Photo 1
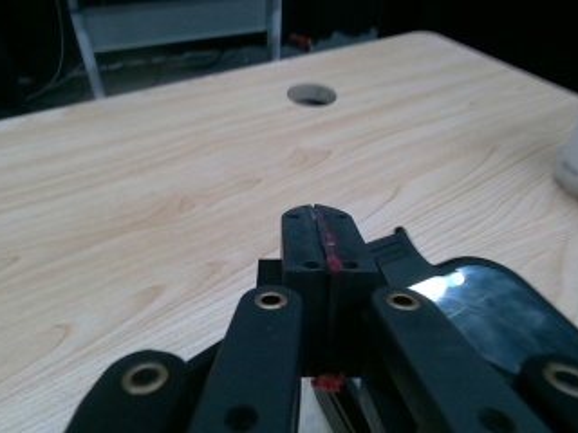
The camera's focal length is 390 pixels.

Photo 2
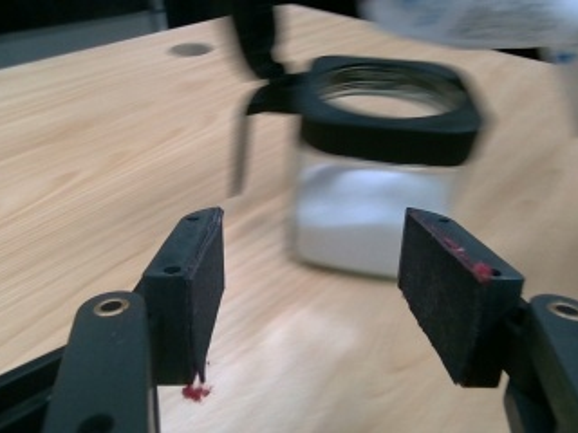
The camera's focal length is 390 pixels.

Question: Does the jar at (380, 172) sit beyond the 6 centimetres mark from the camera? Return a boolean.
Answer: true

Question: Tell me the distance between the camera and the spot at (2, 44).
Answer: Relative to the camera, the spot at (2, 44) sits at a depth of 128.4 centimetres.

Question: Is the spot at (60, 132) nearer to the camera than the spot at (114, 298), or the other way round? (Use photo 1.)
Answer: For the spot at (114, 298) versus the spot at (60, 132), closer to the camera is the spot at (114, 298).

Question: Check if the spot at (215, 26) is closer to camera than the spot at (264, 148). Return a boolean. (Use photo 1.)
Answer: false

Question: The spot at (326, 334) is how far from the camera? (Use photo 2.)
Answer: The image puts the spot at (326, 334) at a depth of 16.9 centimetres.

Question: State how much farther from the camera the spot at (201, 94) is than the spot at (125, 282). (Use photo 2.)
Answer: Depth-wise, the spot at (201, 94) exceeds the spot at (125, 282) by 16.7 centimetres.

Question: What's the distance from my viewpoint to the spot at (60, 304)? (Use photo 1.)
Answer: Seen from the camera, the spot at (60, 304) lies at a depth of 20.7 centimetres.

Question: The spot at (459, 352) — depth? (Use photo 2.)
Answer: The spot at (459, 352) appears at a camera distance of 7.5 centimetres.

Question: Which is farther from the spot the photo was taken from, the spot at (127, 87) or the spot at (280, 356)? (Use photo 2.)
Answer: Between the spot at (127, 87) and the spot at (280, 356), the greater distance from the camera belongs to the spot at (127, 87).

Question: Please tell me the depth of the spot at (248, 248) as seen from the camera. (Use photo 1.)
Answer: The z-distance from the camera to the spot at (248, 248) is 24.3 centimetres.

